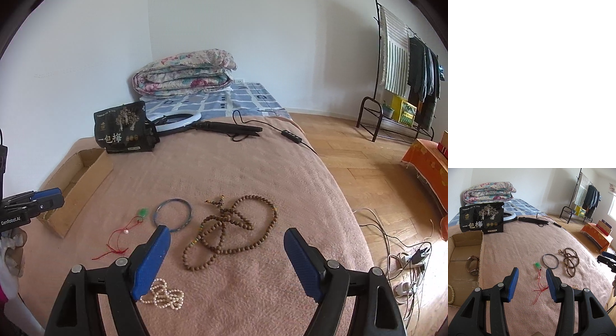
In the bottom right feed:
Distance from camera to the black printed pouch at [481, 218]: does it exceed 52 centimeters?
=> Nope
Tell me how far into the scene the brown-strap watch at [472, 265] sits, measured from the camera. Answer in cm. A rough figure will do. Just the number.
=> 21
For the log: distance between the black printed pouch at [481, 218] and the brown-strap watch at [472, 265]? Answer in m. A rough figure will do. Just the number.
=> 0.22
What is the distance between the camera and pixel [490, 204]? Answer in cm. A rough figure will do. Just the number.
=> 27
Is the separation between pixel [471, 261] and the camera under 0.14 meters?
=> Nope
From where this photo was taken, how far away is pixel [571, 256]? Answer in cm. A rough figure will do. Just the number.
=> 31
